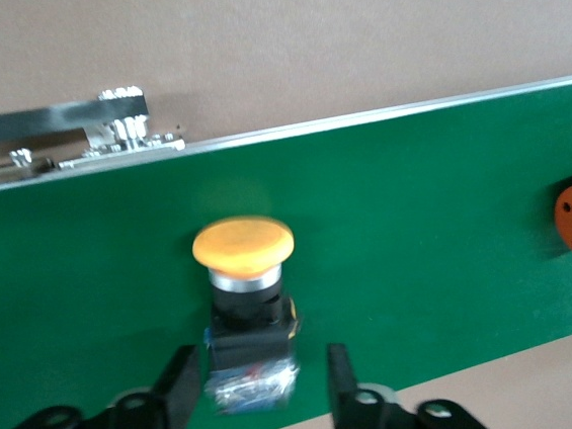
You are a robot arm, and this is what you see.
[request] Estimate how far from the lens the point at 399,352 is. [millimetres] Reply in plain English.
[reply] Measured from the camera, the point at 399,352 is 204 mm away.
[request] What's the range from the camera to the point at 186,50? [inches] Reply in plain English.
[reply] The distance between the lens and the point at 186,50 is 8.2 in.
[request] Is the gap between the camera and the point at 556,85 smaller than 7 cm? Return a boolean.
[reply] false
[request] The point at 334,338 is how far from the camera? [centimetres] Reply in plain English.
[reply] The point at 334,338 sits 19.2 cm from the camera.
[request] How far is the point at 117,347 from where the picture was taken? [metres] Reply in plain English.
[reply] The distance from the camera to the point at 117,347 is 0.171 m.
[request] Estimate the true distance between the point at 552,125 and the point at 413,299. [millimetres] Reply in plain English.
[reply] Straight-line distance, the point at 552,125 to the point at 413,299: 107 mm.
